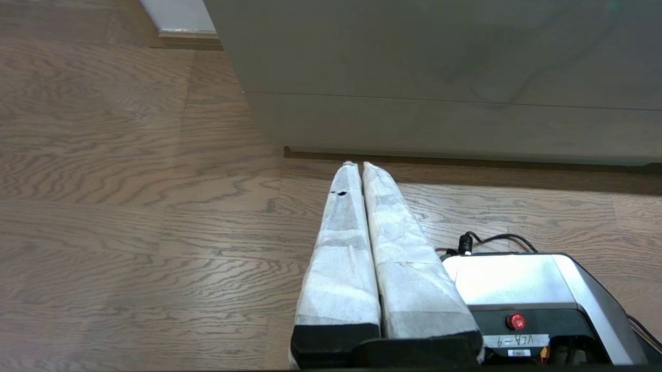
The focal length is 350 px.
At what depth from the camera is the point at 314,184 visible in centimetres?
97.3

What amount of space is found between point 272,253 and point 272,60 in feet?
1.748

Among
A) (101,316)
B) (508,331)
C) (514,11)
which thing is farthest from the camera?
(101,316)

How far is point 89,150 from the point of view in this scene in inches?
40.01

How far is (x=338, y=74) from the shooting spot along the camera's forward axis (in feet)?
1.900

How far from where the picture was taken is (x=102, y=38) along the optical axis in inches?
44.64

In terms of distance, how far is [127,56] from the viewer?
43.88 inches

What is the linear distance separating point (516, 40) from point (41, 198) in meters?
1.210

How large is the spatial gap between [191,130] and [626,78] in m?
1.009

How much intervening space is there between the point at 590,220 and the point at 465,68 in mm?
673

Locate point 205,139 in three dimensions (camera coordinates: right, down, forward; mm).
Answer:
(-369, -137, 1025)

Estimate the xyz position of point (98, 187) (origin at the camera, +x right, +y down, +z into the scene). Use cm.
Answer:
(-66.1, 0.4, 98.2)

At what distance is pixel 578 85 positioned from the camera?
1.916ft

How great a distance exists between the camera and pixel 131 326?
87.0cm

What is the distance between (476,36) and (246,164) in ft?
2.266

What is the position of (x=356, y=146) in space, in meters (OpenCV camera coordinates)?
(0.064, -0.098, 0.872)

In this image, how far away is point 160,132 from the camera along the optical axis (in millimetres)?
1034

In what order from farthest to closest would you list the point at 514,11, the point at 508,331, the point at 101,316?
the point at 101,316 → the point at 508,331 → the point at 514,11

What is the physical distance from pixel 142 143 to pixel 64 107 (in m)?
0.288

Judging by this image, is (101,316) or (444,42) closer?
(444,42)

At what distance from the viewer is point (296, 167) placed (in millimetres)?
991

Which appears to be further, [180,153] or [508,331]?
[180,153]
